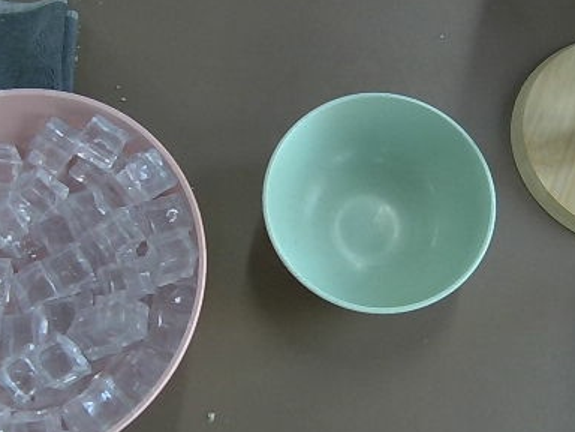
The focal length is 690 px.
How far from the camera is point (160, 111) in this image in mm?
482

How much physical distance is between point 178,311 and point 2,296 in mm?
117

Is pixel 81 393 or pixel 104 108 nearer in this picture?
pixel 81 393

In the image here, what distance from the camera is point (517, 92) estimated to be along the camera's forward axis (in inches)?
18.92

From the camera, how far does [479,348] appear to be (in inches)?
16.78

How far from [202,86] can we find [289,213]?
4.96 inches

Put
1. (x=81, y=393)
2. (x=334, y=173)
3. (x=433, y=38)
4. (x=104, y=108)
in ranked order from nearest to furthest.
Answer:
(x=81, y=393), (x=104, y=108), (x=334, y=173), (x=433, y=38)

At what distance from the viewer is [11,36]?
19.34 inches

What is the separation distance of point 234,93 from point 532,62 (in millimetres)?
210

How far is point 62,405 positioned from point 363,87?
28.2cm

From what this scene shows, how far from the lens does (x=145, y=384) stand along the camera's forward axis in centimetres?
34.3

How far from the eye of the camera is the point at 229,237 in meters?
0.45

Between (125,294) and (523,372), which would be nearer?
(125,294)

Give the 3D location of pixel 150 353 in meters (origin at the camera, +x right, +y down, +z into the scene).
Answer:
(-0.071, 0.071, 0.356)

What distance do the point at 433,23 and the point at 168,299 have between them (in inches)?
11.06

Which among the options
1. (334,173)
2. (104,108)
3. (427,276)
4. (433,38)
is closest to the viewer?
(104,108)

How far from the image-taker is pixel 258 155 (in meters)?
0.47

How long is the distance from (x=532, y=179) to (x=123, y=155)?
26.0cm

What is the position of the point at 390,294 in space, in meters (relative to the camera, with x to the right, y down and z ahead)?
(0.061, 0.047, 0.406)

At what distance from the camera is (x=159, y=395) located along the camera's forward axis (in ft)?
1.39

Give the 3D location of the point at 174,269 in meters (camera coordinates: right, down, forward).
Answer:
(-0.059, 0.028, 0.361)

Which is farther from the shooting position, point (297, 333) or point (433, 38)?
point (433, 38)

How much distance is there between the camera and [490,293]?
1.434 feet
